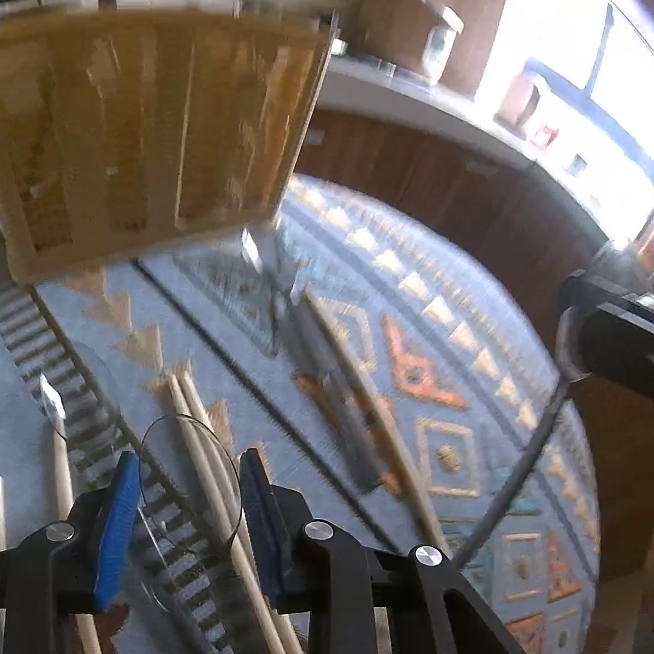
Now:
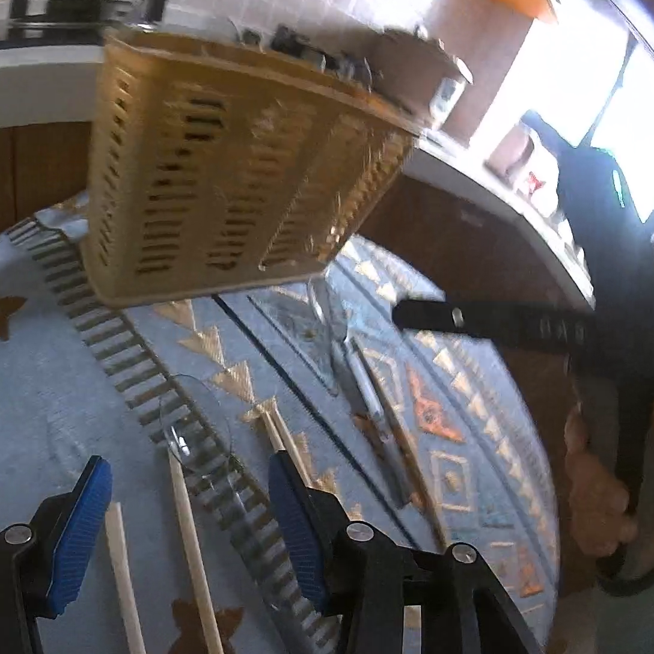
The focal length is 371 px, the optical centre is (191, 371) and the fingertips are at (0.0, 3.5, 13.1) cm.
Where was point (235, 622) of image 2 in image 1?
[120, 619]
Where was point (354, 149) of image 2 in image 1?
[239, 73]
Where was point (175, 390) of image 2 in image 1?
[72, 360]
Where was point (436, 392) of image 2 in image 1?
[426, 348]
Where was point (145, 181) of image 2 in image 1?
[2, 154]
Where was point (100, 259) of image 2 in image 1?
[6, 241]
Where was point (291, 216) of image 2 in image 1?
[191, 160]
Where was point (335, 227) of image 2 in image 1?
[257, 164]
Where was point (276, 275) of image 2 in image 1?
[204, 229]
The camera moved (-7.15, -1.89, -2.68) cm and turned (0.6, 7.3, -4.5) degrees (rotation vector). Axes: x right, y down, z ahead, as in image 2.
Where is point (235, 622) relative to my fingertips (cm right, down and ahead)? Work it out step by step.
Same point in image 1: (120, 619)
Lens distortion: too large to triangulate
Depth ≈ 14.1 cm
Right of the camera ≈ 2.0 cm
Down from the camera ≈ 11.5 cm
From the fingertips = (right, down, depth) - fingertips = (2.0, 11.5, 14.1) - (0.0, 3.5, 13.1) = (2.0, 8.0, 1.0) cm
Between the fingers? no
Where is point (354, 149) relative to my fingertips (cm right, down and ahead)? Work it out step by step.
Same point in image 1: (239, 73)
Lens distortion: too large to triangulate
Depth ≈ 15.8 cm
Right of the camera ≈ 8.8 cm
Down from the camera ≈ -11.9 cm
From the fingertips = (right, down, depth) - fingertips = (8.8, -11.9, 15.8) - (0.0, 3.5, 13.1) = (8.8, -15.4, 2.7) cm
Between the fingers? no
